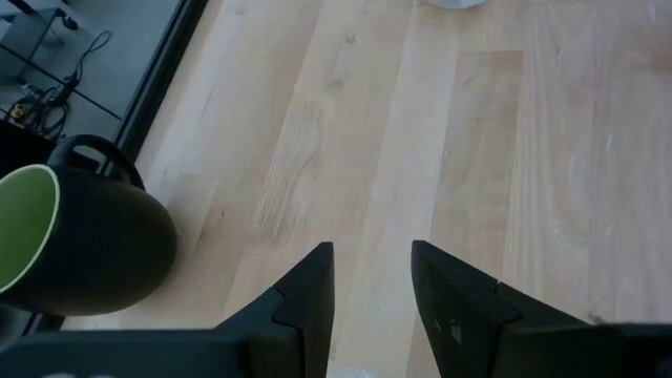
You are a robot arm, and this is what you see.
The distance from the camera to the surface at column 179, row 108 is 14.1 inches.
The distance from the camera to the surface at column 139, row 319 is 11.0 inches.
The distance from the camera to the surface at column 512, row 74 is 10.1 inches.
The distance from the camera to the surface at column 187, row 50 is 15.4 inches.
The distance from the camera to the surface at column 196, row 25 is 15.9 inches.
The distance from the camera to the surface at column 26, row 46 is 88.4 inches.
